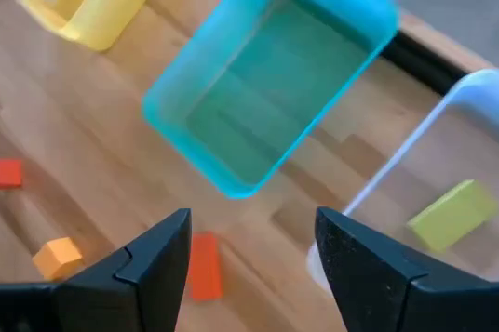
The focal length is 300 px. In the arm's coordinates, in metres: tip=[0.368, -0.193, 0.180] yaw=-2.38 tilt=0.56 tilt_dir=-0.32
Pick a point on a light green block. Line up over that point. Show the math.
Light green block: at (467, 205)
Going straight down, the gripper lands at: (294, 212)
Offset right in the image: about 0.137 m
Offset up in the image: about 0.006 m
Image right, in the arm's axes = (cos(yaw), sin(yaw)) = (cos(-2.38), sin(-2.38)) = (-0.724, -0.690)
Image up, in the arm's axes = (-sin(yaw), cos(yaw)) = (0.690, -0.724)
Move = offset right * image right + offset up * image up = 0.137 * (-0.724, -0.690) + 0.006 * (0.690, -0.724) = (-0.095, -0.099) m
New position = tip + move = (0.368, -0.193) + (-0.095, -0.099) = (0.273, -0.292) m
Distance to move = sqrt((-0.095)^2 + (-0.099)^2) = 0.137 m
Lined up before moving (within 0.02 m)? 0.137 >= 0.02, so no
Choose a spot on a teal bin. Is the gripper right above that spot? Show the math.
Teal bin: at (276, 54)
Going straight down, the gripper lands at: (294, 212)
Offset right in the image: about -0.014 m
Offset up in the image: about 0.157 m
Image right, in the arm's axes = (cos(yaw), sin(yaw)) = (cos(-2.38), sin(-2.38)) = (-0.724, -0.690)
Image up, in the arm's axes = (-sin(yaw), cos(yaw)) = (0.690, -0.724)
Move = offset right * image right + offset up * image up = -0.014 * (-0.724, -0.690) + 0.157 * (0.690, -0.724) = (0.118, -0.104) m
New position = tip + move = (0.368, -0.193) + (0.118, -0.104) = (0.486, -0.297) m
Distance to move = sqrt(0.118^2 + (-0.104)^2) = 0.157 m
Lined up (within 0.02 m)? 0.157 >= 0.02, so no
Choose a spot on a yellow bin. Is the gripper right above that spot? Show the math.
Yellow bin: at (88, 21)
Going straight down, the gripper lands at: (294, 212)
Offset right in the image: about -0.193 m
Offset up in the image: about 0.188 m
Image right, in the arm's axes = (cos(yaw), sin(yaw)) = (cos(-2.38), sin(-2.38)) = (-0.724, -0.690)
Image up, in the arm's axes = (-sin(yaw), cos(yaw)) = (0.690, -0.724)
Move = offset right * image right + offset up * image up = -0.193 * (-0.724, -0.690) + 0.188 * (0.690, -0.724) = (0.269, -0.003) m
New position = tip + move = (0.368, -0.193) + (0.269, -0.003) = (0.637, -0.196) m
Distance to move = sqrt(0.269^2 + (-0.003)^2) = 0.269 m
Lined up (within 0.02 m)? 0.269 >= 0.02, so no
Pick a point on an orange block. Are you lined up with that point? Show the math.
Orange block: at (58, 258)
Going straight down, the gripper lands at: (294, 212)
Offset right in the image: about -0.238 m
Offset up in the image: about -0.051 m
Image right, in the arm's axes = (cos(yaw), sin(yaw)) = (cos(-2.38), sin(-2.38)) = (-0.724, -0.690)
Image up, in the arm's axes = (-sin(yaw), cos(yaw)) = (0.690, -0.724)
Move = offset right * image right + offset up * image up = -0.238 * (-0.724, -0.690) + (-0.051) * (0.690, -0.724) = (0.137, 0.201) m
New position = tip + move = (0.368, -0.193) + (0.137, 0.201) = (0.505, 0.008) m
Distance to move = sqrt(0.137^2 + 0.201^2) = 0.243 m
Lined up (within 0.02 m)? 0.243 >= 0.02, so no
